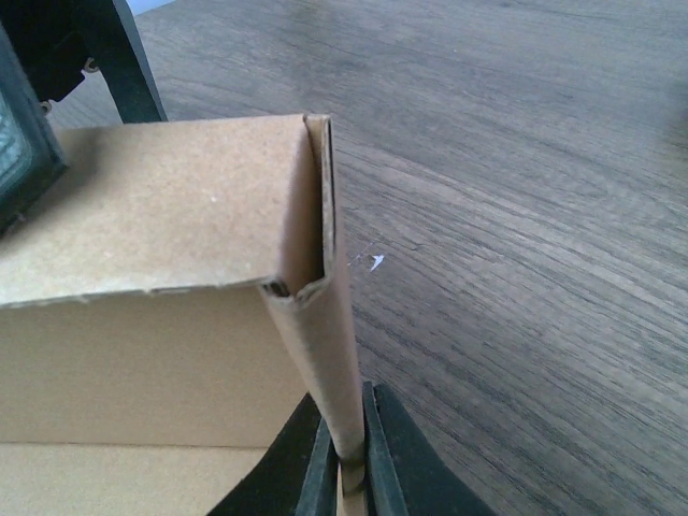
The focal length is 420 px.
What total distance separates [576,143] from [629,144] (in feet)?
0.098

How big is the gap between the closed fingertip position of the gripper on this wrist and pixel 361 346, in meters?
0.086

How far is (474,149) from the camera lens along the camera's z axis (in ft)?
0.872

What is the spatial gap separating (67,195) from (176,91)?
13.99 inches

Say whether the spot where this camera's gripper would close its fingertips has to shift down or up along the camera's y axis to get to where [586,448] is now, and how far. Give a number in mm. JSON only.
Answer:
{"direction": "down", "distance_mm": 32}

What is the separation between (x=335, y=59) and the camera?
376mm

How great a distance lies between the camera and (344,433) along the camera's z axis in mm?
71

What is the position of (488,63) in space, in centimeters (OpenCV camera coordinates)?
(12.0, -15.9, 34.2)

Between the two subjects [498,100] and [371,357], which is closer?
[371,357]

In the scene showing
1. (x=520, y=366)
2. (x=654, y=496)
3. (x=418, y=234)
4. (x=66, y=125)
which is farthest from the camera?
(x=66, y=125)

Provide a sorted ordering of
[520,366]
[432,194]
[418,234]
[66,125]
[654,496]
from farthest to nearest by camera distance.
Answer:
[66,125]
[432,194]
[418,234]
[520,366]
[654,496]

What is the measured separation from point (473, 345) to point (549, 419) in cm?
3.9

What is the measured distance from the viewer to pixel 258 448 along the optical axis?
151 millimetres

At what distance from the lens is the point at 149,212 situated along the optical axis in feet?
0.168

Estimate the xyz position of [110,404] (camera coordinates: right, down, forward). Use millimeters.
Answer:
(-72, 46, 129)

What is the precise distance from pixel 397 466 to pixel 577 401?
0.127 meters

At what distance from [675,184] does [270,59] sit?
33.1 cm

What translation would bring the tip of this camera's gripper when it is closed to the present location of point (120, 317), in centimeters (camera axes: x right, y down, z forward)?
(-5.4, -2.0, 0.3)

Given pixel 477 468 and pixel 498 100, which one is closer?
pixel 477 468

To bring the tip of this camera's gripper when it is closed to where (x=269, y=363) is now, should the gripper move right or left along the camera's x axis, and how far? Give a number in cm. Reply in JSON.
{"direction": "left", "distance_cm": 2.0}

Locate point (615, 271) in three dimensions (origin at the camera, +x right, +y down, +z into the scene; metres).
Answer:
(0.127, 0.006, 0.193)

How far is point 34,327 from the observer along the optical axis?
0.102 m

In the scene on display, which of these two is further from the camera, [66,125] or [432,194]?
[66,125]

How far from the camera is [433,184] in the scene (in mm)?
247

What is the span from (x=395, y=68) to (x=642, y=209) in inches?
8.73

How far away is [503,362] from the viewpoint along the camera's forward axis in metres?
0.169

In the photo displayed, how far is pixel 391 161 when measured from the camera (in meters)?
0.267
